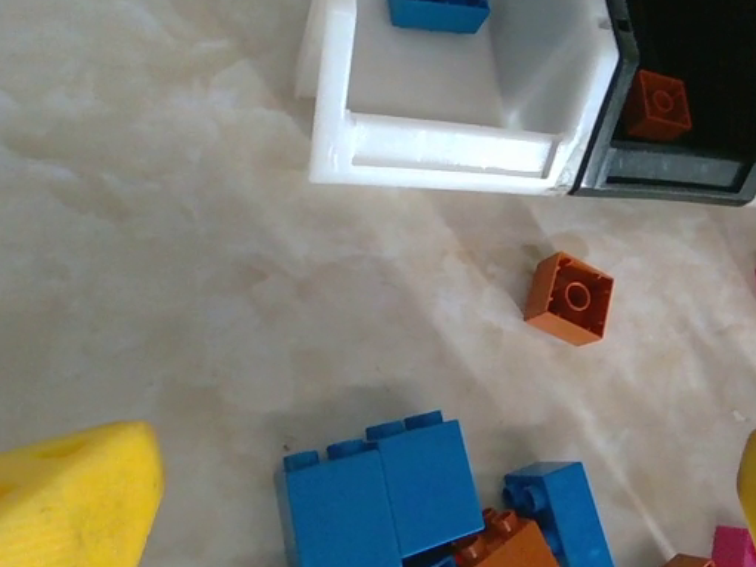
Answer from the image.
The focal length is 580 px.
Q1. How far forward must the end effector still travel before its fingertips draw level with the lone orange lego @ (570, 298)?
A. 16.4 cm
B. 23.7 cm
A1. A

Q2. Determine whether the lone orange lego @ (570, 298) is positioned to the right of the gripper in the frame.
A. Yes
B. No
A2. A

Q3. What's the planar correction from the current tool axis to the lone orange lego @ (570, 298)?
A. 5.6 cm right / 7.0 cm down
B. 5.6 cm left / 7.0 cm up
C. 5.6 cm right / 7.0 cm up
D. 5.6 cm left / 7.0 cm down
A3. A

